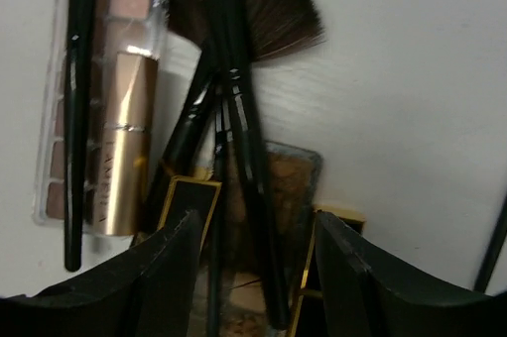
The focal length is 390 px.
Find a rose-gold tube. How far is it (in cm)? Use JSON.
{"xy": [122, 176], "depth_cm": 17.2}
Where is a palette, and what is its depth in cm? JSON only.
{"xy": [131, 20], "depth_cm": 18.8}
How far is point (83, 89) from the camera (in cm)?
18.4
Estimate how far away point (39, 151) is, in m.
0.200
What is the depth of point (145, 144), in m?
0.176
